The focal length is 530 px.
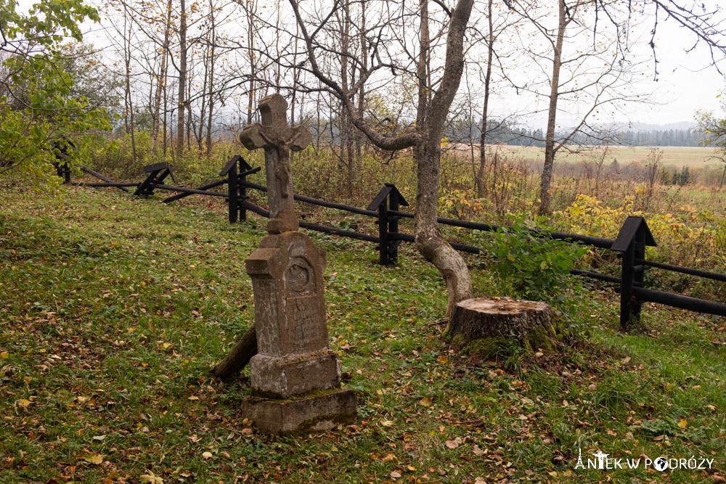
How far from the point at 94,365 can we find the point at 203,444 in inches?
63.7

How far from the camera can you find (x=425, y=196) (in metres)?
6.66

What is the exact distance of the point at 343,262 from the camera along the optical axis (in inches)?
392

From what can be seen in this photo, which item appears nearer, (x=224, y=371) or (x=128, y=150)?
(x=224, y=371)

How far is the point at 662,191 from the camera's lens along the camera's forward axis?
1476 cm

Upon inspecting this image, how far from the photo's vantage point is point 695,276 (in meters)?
8.80

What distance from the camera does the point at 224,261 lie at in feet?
29.0

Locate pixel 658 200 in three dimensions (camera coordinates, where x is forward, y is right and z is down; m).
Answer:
(13.05, 7.32, -1.02)

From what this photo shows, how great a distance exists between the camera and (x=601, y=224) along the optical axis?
973 cm

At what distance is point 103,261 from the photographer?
25.0 feet

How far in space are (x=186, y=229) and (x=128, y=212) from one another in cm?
199

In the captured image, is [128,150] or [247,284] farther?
[128,150]

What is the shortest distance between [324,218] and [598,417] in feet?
32.4

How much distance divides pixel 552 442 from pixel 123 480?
3063mm

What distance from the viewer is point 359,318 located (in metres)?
6.84

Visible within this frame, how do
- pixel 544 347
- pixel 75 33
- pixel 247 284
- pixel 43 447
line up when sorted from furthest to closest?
1. pixel 247 284
2. pixel 75 33
3. pixel 544 347
4. pixel 43 447

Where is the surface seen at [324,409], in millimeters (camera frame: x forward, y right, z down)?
(4434, -327, 1411)

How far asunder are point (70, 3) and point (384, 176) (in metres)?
10.1

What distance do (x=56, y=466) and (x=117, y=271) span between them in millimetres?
4041

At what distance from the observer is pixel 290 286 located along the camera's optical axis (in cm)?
461

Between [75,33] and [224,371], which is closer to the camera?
[224,371]

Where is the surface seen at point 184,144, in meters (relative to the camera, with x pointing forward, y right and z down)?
(21.36, -7.25, -3.94)

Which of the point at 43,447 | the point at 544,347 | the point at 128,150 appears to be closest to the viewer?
the point at 43,447
